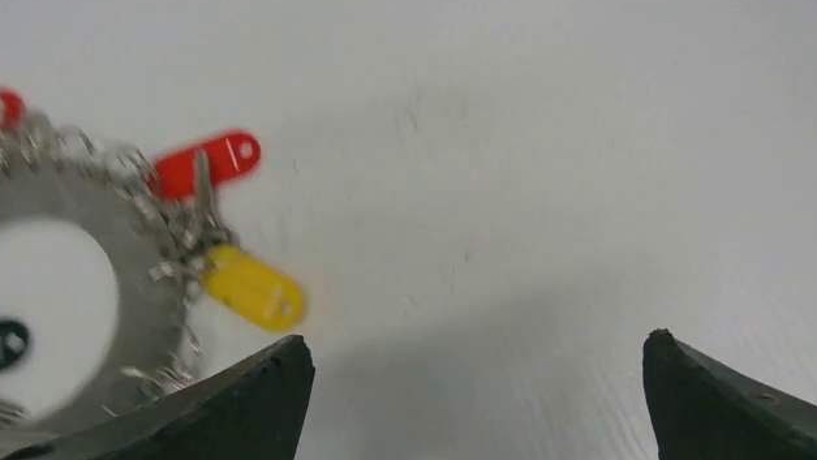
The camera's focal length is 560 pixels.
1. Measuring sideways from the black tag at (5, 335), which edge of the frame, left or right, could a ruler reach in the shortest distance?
Left.
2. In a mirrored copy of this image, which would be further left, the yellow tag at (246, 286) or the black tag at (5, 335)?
The yellow tag.
